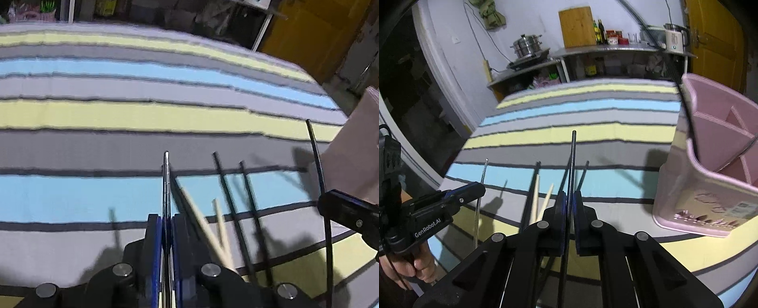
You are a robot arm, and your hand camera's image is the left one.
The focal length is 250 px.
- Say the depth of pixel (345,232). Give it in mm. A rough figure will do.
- 254 millimetres.
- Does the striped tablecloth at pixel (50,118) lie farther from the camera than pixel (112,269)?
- Yes.
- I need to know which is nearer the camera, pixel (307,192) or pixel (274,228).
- Pixel (274,228).
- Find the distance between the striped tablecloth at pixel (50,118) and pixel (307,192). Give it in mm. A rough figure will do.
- 308 millimetres.
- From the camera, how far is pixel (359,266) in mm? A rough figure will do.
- 225 millimetres.
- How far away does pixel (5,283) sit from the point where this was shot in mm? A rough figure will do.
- 120 millimetres.
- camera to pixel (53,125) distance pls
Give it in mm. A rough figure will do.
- 224 millimetres.
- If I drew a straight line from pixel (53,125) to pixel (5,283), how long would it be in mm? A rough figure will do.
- 162 millimetres.
